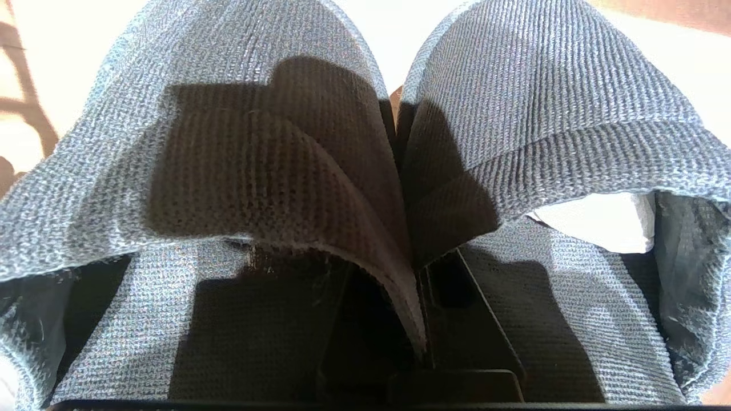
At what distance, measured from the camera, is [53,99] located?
1.322 ft

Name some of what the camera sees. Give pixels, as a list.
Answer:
- slippers (240,172)

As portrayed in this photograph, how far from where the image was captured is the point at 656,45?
0.377 metres

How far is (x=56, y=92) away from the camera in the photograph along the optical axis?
400 millimetres

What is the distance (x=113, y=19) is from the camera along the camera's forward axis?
1.216 feet

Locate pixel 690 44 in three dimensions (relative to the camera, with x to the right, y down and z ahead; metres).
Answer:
(0.333, -0.166, 0.377)

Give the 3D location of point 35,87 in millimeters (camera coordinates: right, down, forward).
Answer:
(-359, -129, 398)

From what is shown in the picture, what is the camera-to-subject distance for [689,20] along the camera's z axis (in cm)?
36.8

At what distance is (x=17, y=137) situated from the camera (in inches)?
16.49

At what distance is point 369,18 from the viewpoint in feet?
1.199

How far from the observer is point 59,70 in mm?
391
